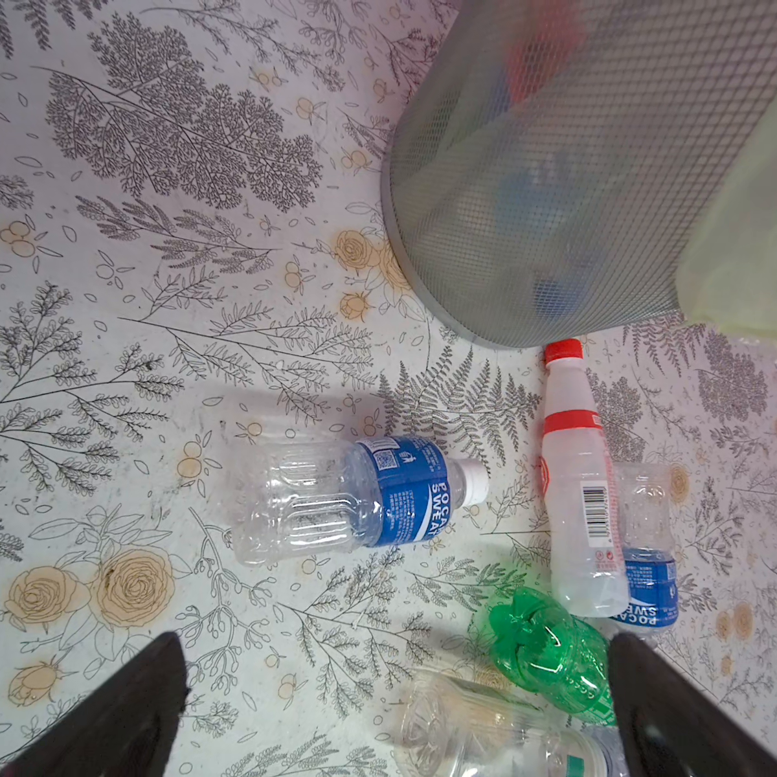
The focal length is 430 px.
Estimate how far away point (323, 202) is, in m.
0.311
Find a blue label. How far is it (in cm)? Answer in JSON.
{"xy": [407, 460], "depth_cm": 25.8}
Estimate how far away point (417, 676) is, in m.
0.310
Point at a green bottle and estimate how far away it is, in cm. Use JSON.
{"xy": [550, 651], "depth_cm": 29.7}
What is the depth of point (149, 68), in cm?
26.7
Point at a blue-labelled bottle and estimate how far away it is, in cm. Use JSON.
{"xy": [316, 497], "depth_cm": 29.0}
